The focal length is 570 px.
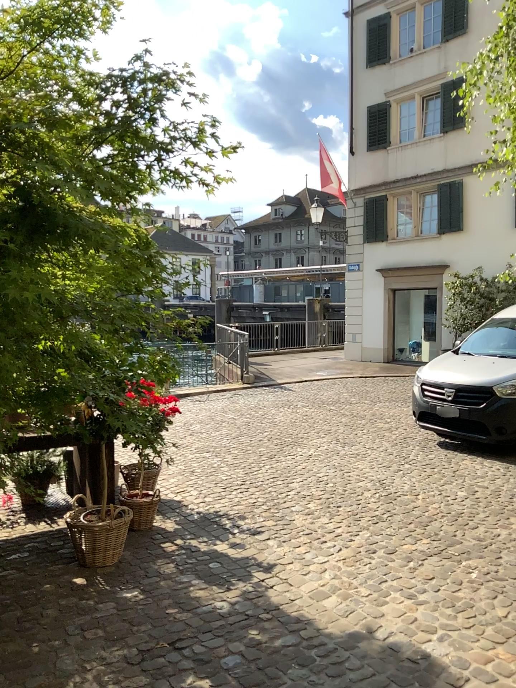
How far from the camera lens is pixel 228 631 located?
279 centimetres

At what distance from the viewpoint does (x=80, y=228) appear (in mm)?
1947

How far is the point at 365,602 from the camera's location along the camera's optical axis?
3072 mm

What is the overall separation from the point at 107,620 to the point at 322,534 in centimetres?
171

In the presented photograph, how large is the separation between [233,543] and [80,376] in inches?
80.0

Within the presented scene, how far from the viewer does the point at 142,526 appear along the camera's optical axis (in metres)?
4.28

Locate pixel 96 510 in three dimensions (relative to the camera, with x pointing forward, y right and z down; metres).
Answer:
(3.98, -1.13, 1.18)

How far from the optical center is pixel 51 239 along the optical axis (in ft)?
6.53

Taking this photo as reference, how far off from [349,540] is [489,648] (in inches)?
55.7

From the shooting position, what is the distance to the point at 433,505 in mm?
4582

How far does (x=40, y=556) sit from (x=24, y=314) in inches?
88.3

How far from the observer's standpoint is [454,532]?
13.3 feet

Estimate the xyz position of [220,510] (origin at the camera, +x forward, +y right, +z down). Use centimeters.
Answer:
(476, -32, 141)

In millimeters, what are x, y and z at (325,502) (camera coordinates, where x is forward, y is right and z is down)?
(4832, 560, 1359)

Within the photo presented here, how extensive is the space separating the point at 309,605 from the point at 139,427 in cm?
134

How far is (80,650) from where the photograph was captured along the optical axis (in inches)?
104

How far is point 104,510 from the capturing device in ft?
12.9
